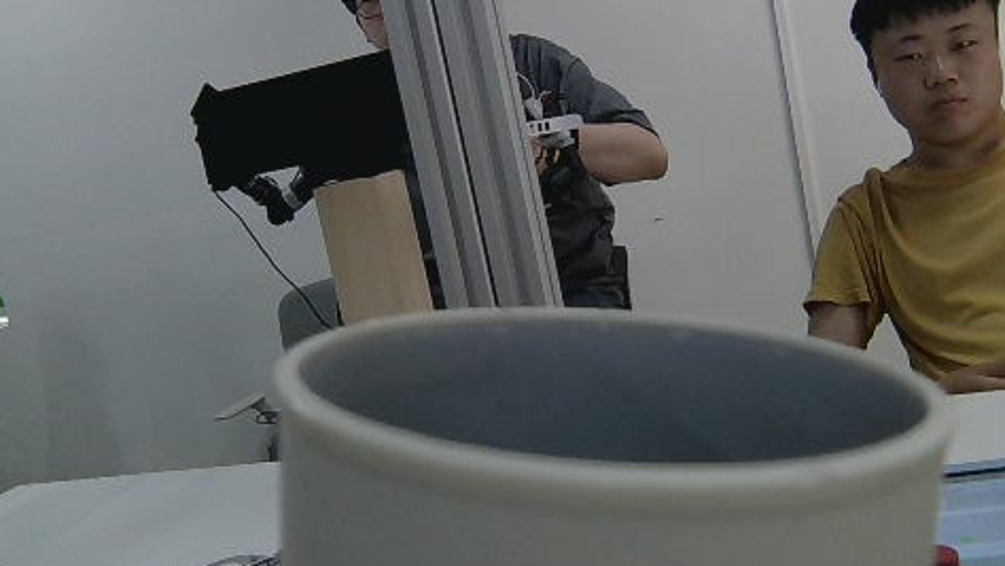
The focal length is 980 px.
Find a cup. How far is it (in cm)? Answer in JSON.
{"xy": [586, 535], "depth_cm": 8.0}
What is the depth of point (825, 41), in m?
2.29
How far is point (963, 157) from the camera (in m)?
1.44
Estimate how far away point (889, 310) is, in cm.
149.5
